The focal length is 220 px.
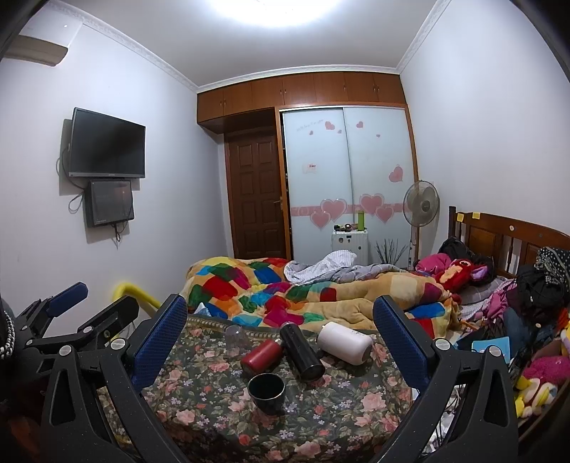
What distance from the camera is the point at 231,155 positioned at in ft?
9.87

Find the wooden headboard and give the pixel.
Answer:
(506, 235)

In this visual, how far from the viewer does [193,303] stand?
985 mm

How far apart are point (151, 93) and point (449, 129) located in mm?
2588

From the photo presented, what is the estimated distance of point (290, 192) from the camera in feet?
7.79

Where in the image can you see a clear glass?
(234, 337)

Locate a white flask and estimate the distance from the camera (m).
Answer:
(344,342), 0.468 m

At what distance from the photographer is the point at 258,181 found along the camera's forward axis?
3.00 metres

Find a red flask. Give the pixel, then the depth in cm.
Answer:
(259, 354), 48.1 cm

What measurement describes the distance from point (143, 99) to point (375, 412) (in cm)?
230.4

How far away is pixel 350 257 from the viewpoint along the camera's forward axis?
1310mm

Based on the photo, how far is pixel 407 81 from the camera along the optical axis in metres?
1.70

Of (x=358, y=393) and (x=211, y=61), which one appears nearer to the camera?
(x=358, y=393)

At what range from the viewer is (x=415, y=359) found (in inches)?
2.77

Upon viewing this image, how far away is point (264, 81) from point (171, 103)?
1.10m

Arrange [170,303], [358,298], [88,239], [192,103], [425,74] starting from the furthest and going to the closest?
[192,103] > [425,74] > [88,239] > [358,298] > [170,303]

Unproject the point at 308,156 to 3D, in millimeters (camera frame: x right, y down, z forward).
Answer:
(332, -850, 2271)

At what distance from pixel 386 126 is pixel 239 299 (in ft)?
7.54

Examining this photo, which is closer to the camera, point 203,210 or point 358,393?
point 358,393

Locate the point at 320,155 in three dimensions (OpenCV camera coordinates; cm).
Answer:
(45.4, -86.3, 224.4)

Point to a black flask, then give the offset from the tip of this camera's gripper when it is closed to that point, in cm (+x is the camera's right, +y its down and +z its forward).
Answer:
(301, 351), offset (5.6, 24.2, 34.7)

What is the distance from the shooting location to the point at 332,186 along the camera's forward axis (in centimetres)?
227.8
